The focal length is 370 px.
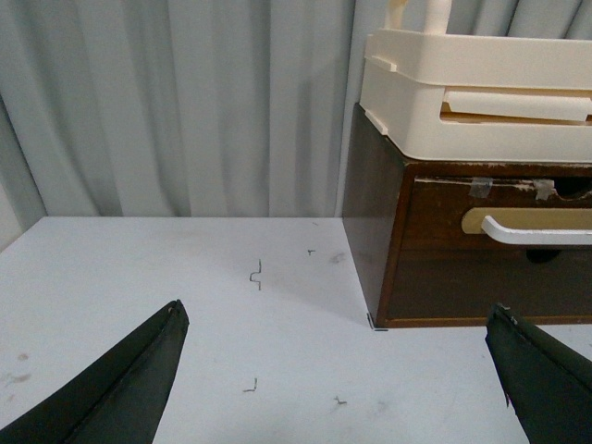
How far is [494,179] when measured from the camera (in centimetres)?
35.9

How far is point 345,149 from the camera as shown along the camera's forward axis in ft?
2.020

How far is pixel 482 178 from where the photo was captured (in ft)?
1.171

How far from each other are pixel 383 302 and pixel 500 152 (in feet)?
0.641

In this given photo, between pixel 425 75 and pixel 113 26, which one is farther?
pixel 113 26

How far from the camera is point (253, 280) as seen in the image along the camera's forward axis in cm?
52.6

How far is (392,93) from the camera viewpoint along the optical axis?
378mm

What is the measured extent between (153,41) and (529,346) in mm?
589

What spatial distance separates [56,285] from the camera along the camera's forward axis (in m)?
0.509

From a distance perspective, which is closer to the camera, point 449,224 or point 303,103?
point 449,224

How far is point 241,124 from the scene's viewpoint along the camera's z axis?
0.589 metres

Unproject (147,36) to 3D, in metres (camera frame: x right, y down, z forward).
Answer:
(-0.210, -0.270, 0.519)

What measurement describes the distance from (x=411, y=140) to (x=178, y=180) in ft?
1.431

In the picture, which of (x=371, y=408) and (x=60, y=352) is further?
(x=60, y=352)

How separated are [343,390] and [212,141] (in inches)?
16.58

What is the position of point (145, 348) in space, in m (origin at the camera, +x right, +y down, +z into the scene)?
(-0.033, 0.026, 0.080)

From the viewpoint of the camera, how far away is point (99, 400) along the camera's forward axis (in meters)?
0.066

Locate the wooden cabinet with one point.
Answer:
[370, 213]
